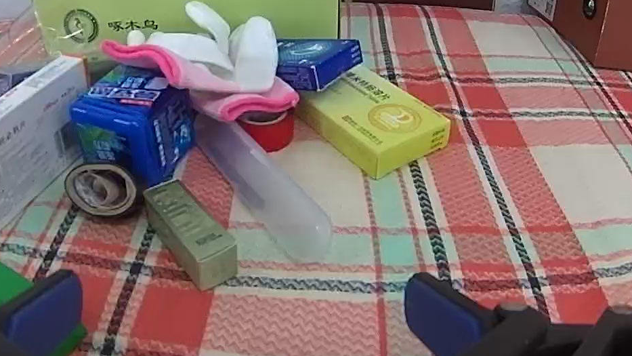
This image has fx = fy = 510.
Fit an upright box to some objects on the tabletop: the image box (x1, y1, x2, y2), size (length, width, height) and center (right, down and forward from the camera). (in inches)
1. small olive green box: [144, 180, 238, 290]; [2.4, 1.0, 0.8]; [-2.5, 1.2, 9.7] in

